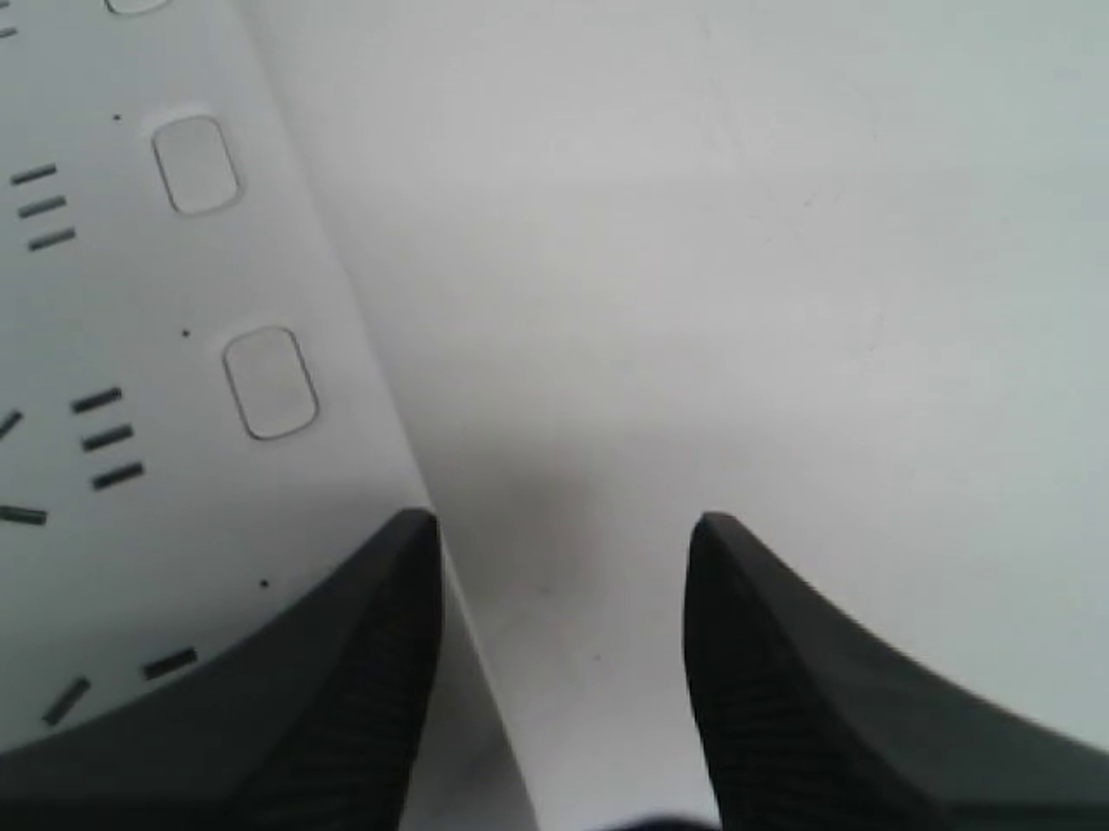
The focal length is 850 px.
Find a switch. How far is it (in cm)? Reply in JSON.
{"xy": [198, 172], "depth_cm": 14.4}
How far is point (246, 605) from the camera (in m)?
0.125
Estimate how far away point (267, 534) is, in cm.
12.8
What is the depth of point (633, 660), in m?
0.154
